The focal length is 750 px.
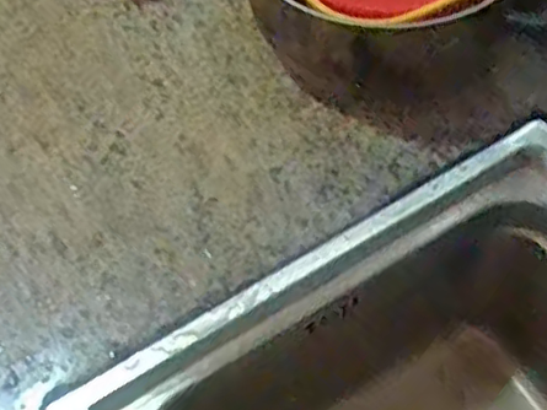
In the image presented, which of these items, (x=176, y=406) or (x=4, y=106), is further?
(x=4, y=106)

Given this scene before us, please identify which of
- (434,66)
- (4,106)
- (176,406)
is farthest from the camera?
(4,106)

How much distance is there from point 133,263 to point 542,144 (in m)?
0.340

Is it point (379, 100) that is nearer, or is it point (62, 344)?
point (62, 344)

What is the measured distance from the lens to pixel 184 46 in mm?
699

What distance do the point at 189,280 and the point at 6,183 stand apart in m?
0.191

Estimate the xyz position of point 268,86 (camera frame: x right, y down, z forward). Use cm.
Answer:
(-0.4, -10.5, 66.4)

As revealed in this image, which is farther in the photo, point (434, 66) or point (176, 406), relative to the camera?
point (434, 66)

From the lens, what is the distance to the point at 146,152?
2.110ft

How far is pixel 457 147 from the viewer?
61.2cm

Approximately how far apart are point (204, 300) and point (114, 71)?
24.7cm

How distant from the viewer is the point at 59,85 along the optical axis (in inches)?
27.16

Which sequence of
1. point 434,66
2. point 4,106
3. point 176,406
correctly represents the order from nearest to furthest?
point 176,406 → point 434,66 → point 4,106

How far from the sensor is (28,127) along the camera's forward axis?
2.182ft

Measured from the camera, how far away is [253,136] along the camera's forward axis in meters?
0.637

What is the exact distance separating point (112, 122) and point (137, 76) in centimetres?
5.2

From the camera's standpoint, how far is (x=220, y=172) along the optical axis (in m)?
0.623

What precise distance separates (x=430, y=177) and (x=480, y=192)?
40 mm

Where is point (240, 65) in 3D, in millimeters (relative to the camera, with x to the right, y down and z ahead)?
(-30, -126, 679)

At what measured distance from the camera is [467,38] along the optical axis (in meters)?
0.603

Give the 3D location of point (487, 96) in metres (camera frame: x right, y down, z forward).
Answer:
(0.180, -0.092, 0.628)

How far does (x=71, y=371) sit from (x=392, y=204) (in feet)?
0.893

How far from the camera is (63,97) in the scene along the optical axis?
68.2 centimetres
